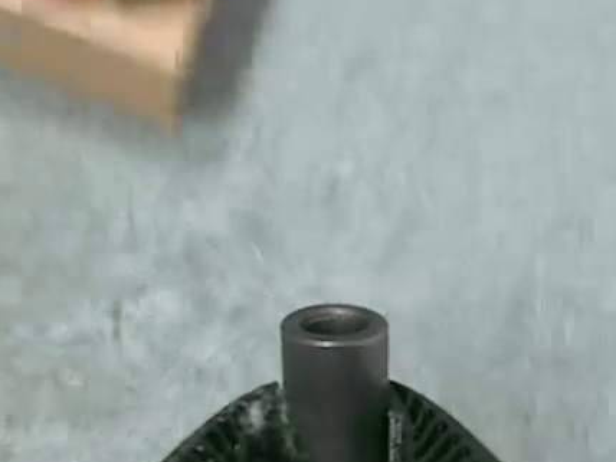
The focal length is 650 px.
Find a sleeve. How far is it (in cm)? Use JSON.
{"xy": [333, 364], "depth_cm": 10.6}
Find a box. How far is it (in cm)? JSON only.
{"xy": [75, 42], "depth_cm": 22.6}
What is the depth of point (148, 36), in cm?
26.3
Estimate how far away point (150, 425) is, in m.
0.229
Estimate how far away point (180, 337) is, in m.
0.241
